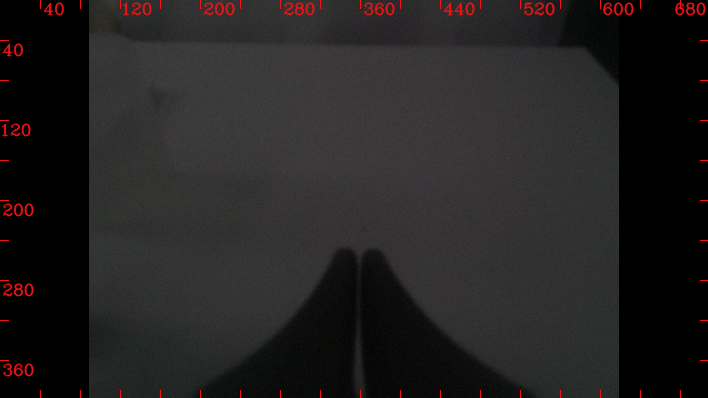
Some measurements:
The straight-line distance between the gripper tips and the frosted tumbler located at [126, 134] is 0.259 m.
